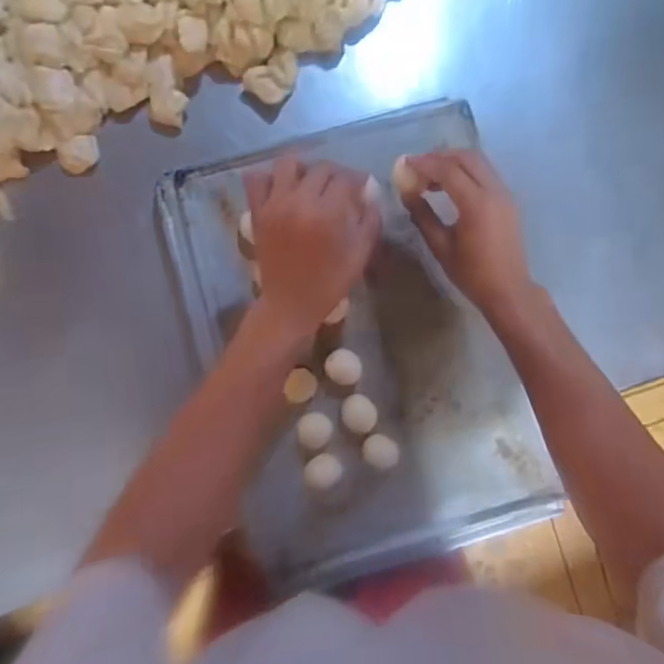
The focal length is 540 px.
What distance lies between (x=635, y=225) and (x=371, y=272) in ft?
1.137

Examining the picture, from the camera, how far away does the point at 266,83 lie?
1.942 feet

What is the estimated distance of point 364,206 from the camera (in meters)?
0.446

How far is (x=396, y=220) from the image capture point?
1.865 ft

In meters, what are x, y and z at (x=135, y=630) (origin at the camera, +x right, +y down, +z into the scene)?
(-0.116, 0.176, 0.319)

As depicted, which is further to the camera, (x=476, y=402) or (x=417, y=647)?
(x=476, y=402)

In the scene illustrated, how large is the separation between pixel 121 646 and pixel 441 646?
0.318m

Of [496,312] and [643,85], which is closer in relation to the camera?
[496,312]

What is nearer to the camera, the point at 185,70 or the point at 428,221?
the point at 428,221

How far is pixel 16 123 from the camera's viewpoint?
1.785 feet

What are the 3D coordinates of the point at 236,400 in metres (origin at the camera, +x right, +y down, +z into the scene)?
(-0.078, 0.056, 0.442)

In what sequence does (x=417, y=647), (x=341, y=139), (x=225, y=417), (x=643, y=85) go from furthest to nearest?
(x=643, y=85), (x=341, y=139), (x=417, y=647), (x=225, y=417)

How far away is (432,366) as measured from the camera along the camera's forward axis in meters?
0.600

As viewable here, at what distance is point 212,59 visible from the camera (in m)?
0.587

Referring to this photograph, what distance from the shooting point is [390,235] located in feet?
1.882

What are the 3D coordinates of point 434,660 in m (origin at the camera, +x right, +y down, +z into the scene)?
(0.095, 0.305, 0.504)

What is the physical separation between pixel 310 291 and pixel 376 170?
193 mm

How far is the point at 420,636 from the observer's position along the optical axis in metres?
0.513

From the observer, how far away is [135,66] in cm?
57.3

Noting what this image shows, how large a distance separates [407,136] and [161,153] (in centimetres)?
27.7

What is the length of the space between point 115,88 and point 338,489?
0.491m

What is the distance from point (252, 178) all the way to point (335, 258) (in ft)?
0.323

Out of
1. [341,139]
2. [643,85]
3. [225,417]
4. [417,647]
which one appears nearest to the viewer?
[225,417]
